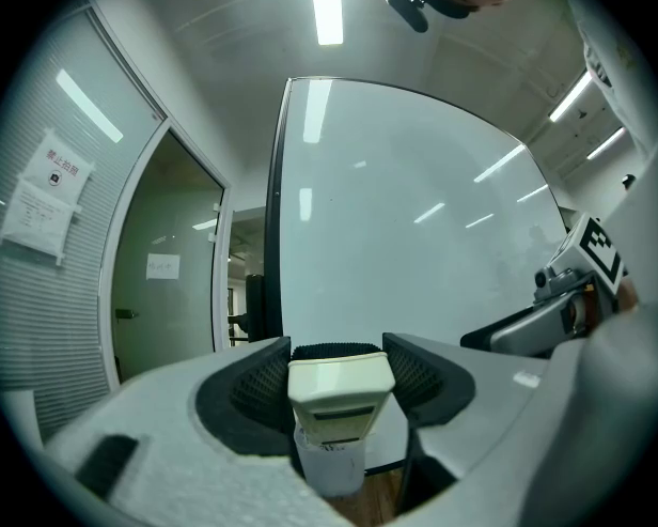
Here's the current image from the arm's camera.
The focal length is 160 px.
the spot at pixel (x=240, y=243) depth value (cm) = 233.0
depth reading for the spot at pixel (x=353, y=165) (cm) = 22.9
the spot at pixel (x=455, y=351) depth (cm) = 5.4
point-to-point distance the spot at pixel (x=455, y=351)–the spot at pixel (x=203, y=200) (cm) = 177.6
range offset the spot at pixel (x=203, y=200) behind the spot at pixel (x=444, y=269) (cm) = 100.3
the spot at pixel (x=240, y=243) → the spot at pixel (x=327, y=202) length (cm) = 253.4
